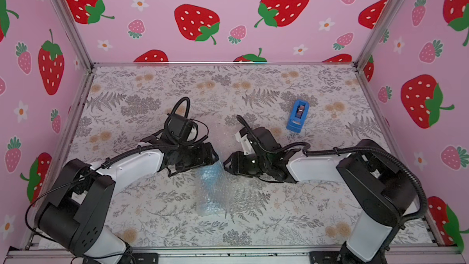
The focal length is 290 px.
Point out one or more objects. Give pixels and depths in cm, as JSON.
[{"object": "blue tape dispenser", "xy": [298, 115], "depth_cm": 102.8}]
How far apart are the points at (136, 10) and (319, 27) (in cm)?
71.9
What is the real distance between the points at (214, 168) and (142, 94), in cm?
46.2
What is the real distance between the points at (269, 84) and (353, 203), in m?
0.516
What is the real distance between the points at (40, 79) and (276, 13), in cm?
87.0
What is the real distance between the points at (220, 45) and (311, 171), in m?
0.708
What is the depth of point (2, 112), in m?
0.810
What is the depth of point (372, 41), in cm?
116.6
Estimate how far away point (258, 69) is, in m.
1.233
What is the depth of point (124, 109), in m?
1.091
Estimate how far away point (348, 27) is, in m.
1.142
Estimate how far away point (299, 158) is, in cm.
66.2
